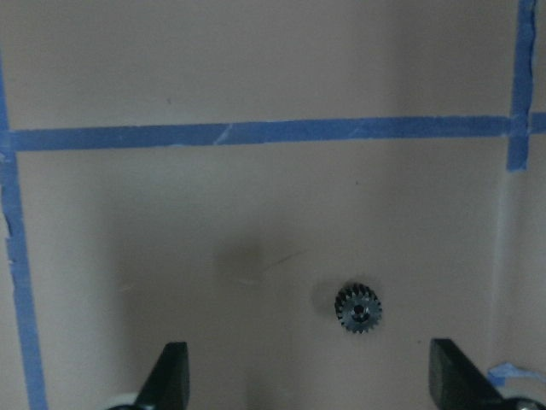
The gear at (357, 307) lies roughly 0.047 metres from the fingertips.
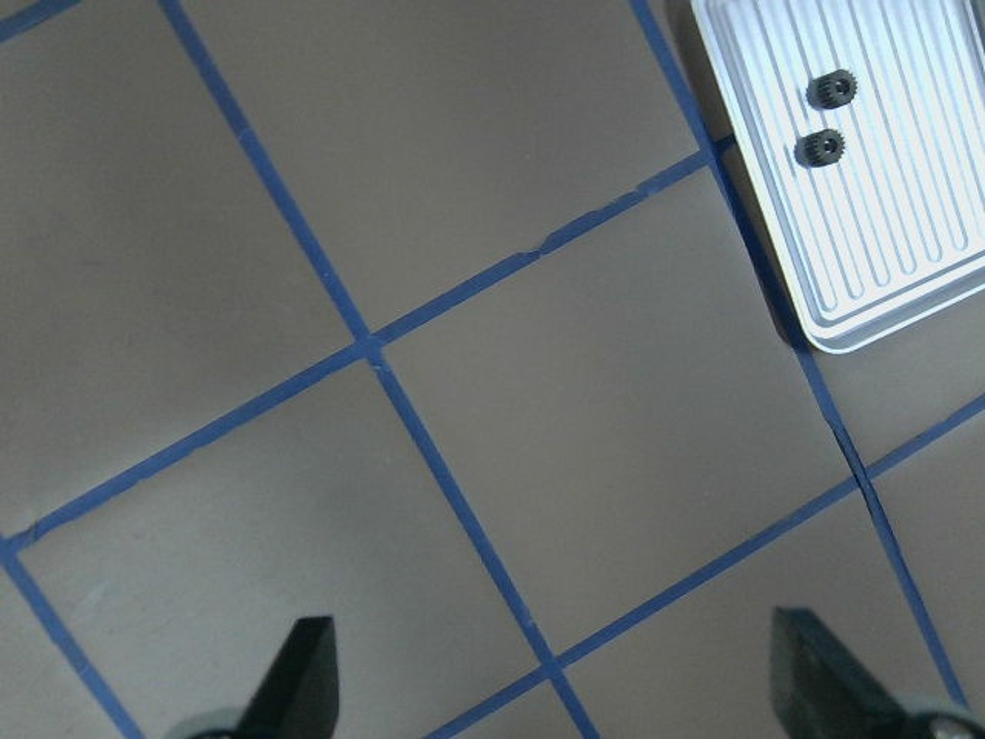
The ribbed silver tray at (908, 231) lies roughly 0.423 metres from the fingertips.
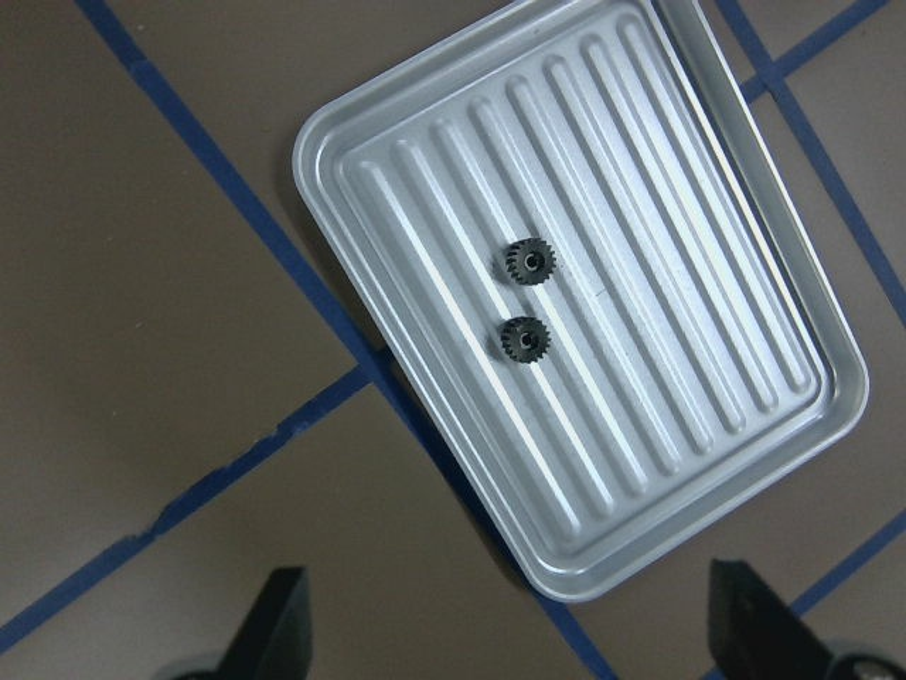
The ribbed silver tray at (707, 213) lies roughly 0.226 metres from the fingertips.
